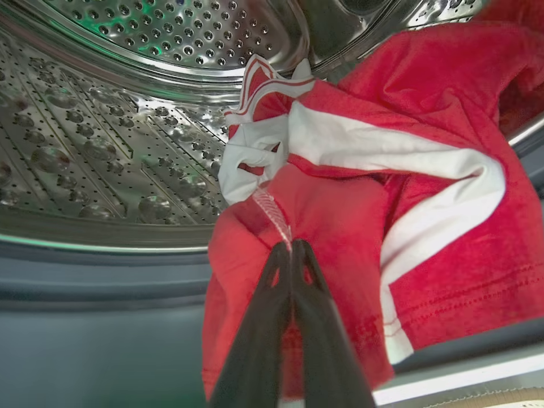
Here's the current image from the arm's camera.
1. What's the camera's distance to the spot at pixel <35, 290>? Reply in plain English.
From the lens, the spot at pixel <35, 290> is about 11.9 centimeters away.
2. What's the z-distance of the spot at pixel <44, 307> from the camera? Reply in plain English.
Along the camera's viewing axis, the spot at pixel <44, 307> is 11.6 centimeters out.
3. the spot at pixel <43, 353> further than 20 centimeters from cam
No
4. Compare the depth of the spot at pixel <66, 298> and the spot at pixel <3, 349>; which is closer to the camera? Reply in plain English.
Measured from the camera, the closer of the spot at pixel <66, 298> and the spot at pixel <3, 349> is the spot at pixel <3, 349>.
5. How far away does the spot at pixel <59, 313> sit from the point where this was shot? Reply in plain English.
The camera is separated from the spot at pixel <59, 313> by 11.8 centimeters.
6. The spot at pixel <5, 281> — depth? Reply in plain English.
The spot at pixel <5, 281> lies at roughly 11.5 centimeters from the camera.
